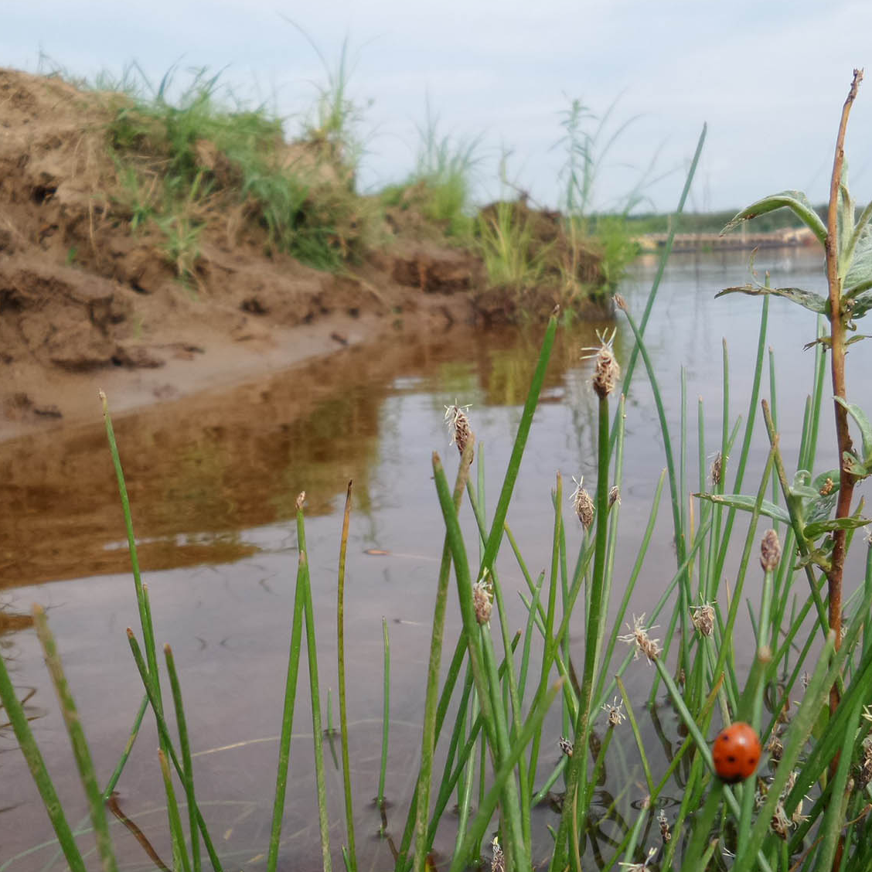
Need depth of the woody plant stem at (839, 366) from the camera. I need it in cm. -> It's about 32.1 cm away.
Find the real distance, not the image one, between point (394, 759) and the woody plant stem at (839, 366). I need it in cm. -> roughly 23.5 cm
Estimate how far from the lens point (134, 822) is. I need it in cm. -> The depth is 40.7 cm.
